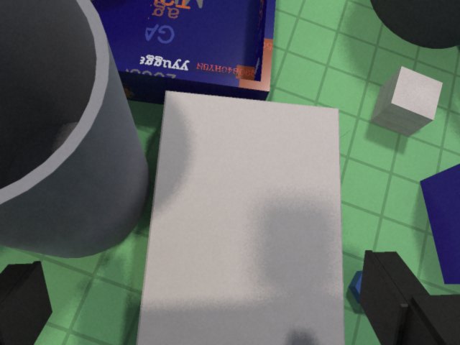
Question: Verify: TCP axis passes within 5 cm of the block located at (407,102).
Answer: No

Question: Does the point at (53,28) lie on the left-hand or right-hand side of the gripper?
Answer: Left!

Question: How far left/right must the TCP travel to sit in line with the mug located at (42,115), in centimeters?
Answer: Maybe 8.0 cm left.

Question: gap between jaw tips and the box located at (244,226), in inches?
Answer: I'd put it at 1.8 in.

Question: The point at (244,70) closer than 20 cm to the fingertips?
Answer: Yes

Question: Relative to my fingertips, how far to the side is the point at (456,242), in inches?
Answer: About 4.9 in right, I think.

